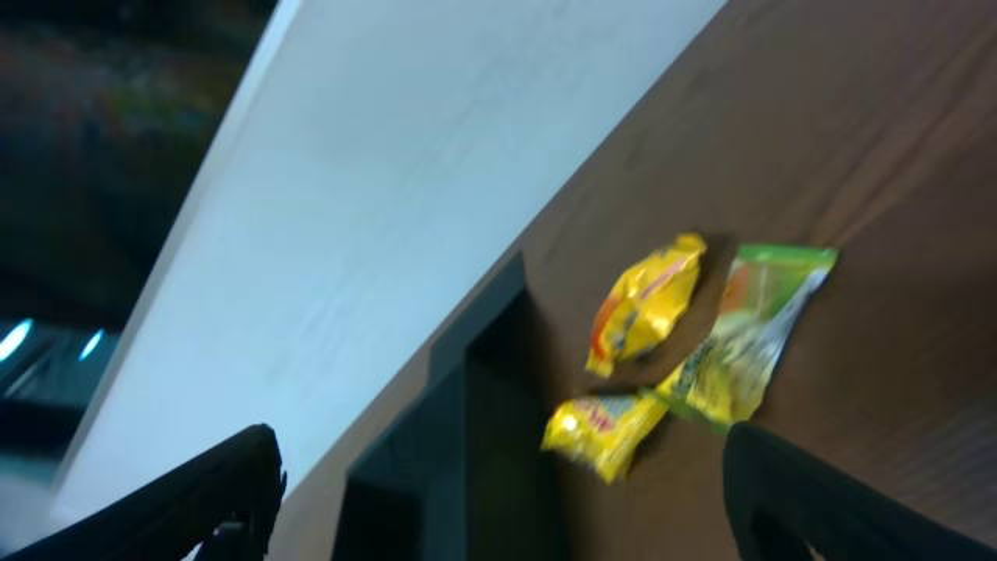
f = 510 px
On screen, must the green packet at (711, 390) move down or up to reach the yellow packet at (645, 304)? up
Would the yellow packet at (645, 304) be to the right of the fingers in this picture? yes
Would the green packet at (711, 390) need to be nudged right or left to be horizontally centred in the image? left
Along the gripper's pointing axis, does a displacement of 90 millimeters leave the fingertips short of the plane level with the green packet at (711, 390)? yes
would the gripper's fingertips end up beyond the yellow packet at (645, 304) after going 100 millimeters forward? no
